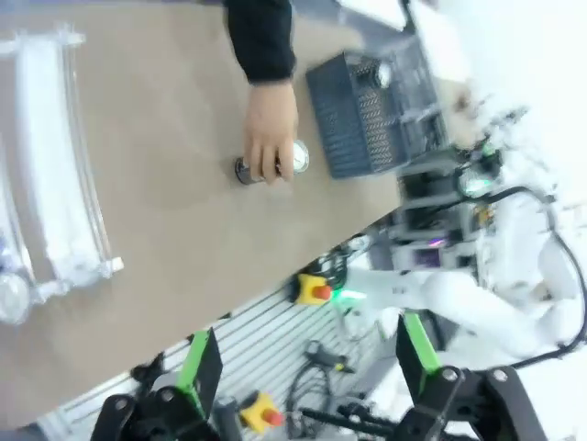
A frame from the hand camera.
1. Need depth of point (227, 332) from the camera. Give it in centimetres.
73.6 cm
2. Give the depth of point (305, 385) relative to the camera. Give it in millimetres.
922 mm
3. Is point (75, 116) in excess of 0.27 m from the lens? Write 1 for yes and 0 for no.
1
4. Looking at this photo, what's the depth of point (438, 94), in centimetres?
208.1 cm
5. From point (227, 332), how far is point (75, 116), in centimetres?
55.4 cm
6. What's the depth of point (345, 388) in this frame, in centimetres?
105.7 cm
